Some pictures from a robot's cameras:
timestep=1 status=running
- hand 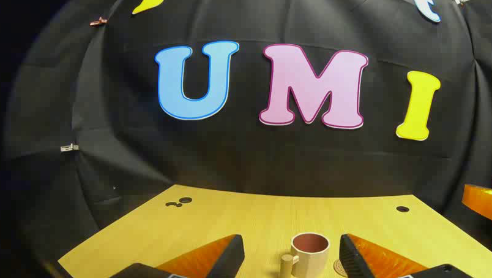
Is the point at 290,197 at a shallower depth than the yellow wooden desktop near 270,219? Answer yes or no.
No
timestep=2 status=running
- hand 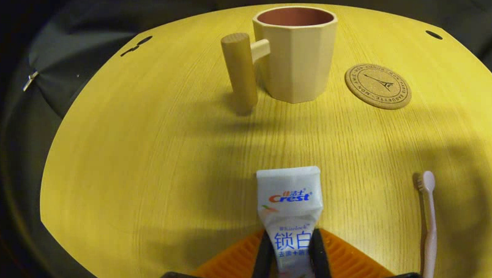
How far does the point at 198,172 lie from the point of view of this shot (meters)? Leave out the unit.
0.184
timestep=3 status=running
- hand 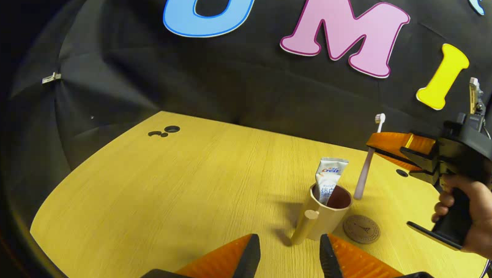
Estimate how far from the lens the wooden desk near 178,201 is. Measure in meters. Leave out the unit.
0.348
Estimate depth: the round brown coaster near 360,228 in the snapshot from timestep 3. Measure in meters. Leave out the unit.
0.313
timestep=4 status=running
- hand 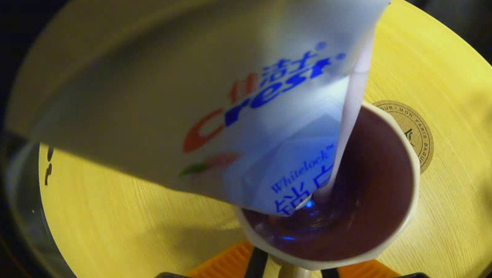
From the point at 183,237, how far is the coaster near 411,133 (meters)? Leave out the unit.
0.253
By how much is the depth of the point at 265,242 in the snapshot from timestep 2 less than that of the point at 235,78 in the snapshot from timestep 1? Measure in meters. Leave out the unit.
0.536
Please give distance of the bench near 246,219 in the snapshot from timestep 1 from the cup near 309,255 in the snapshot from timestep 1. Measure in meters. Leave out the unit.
0.300
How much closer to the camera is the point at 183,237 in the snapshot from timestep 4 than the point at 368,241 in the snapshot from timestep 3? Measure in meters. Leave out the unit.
0.121
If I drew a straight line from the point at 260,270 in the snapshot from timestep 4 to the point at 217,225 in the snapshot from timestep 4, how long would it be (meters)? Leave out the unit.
0.078
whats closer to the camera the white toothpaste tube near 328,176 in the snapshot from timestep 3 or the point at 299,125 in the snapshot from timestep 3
white toothpaste tube near 328,176 in the snapshot from timestep 3
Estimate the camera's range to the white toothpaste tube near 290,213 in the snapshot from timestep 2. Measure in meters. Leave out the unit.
0.124
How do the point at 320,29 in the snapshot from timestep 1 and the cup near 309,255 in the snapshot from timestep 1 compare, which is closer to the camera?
cup near 309,255 in the snapshot from timestep 1
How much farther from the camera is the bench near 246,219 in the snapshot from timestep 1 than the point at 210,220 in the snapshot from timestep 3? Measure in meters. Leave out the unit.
0.236
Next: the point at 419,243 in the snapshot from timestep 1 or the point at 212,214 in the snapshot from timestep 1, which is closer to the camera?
point at 419,243 in the snapshot from timestep 1
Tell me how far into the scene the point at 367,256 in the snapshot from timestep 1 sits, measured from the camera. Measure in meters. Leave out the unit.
0.081
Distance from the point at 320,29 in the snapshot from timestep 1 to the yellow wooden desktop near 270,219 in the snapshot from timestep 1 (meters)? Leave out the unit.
0.732
